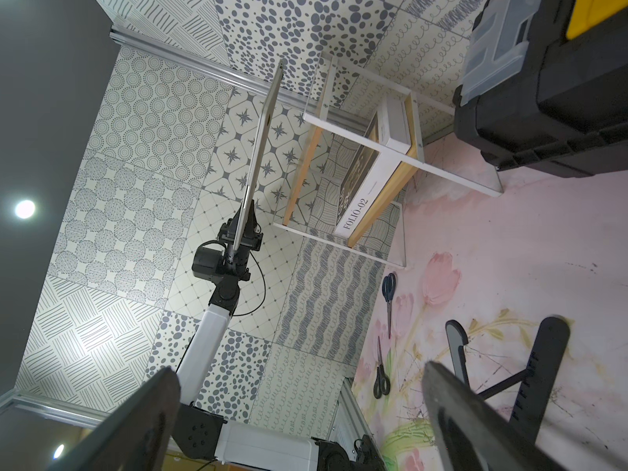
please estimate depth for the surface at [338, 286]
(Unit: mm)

The camera is 845 millimeters from the surface at [338, 286].

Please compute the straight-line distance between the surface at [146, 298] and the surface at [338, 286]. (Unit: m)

My estimate is 0.582 meters.

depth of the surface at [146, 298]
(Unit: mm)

754 millimeters.

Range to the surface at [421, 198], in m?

Somewhere near 0.712 meters.

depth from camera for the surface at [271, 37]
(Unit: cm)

Somewhere near 57.6 centimeters.

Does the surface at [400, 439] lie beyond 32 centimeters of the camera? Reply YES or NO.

YES.

